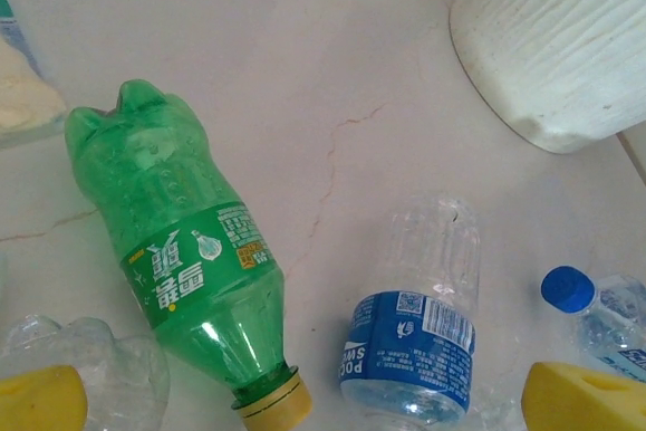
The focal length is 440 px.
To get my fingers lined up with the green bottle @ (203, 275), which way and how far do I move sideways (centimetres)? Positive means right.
-3.7
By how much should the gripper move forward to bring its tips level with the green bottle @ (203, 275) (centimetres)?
7.1
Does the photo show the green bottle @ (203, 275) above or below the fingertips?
above
